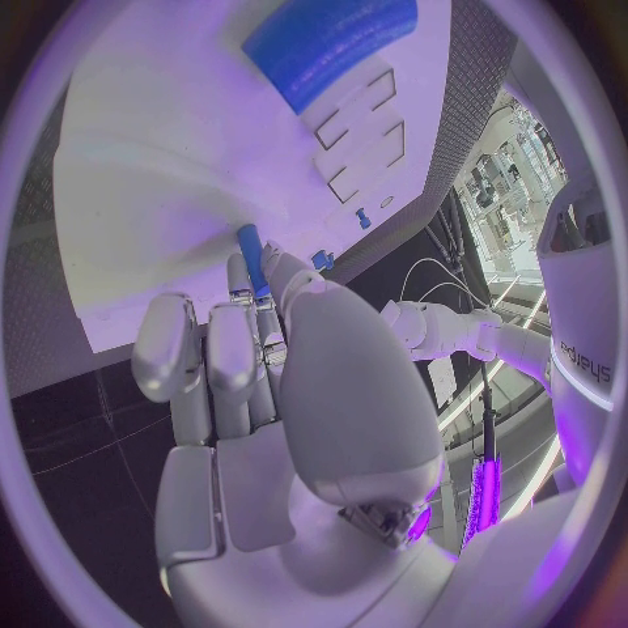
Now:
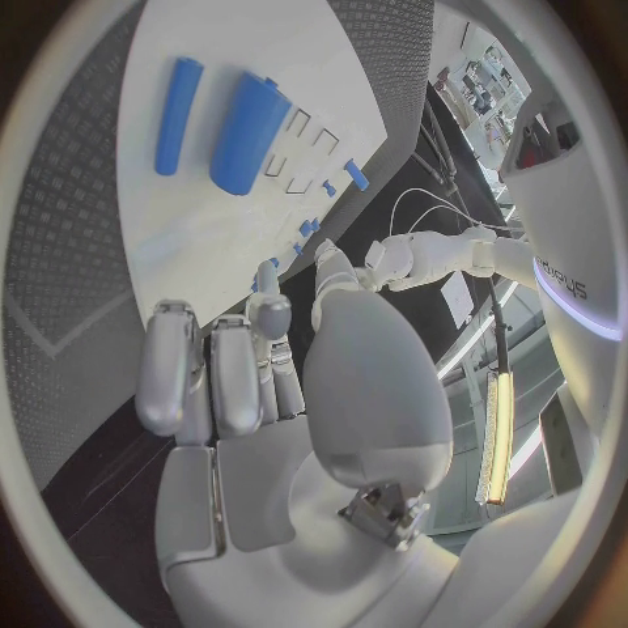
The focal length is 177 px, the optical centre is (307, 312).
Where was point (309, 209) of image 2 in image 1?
[329, 238]
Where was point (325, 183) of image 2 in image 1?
[359, 211]
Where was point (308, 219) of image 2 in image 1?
[325, 249]
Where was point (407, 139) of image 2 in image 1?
[431, 206]
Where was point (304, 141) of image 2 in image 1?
[377, 122]
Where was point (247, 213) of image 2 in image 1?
[265, 191]
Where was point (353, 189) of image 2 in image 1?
[372, 239]
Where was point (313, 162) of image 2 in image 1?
[371, 163]
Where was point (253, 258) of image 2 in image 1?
hidden
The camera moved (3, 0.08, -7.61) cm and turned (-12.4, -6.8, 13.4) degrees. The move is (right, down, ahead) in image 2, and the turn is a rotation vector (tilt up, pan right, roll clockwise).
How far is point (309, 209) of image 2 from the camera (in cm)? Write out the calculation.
Match in image 1: (329, 238)
Lens distortion: too large to triangulate
Depth by eye ≈ 29.1 cm
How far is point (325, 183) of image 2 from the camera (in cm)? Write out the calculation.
Match in image 1: (359, 211)
Lens distortion: too large to triangulate
Depth by eye ≈ 24.3 cm
